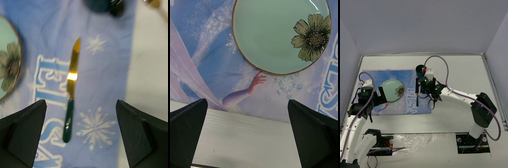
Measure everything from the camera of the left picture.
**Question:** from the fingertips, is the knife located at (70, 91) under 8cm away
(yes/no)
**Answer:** No.

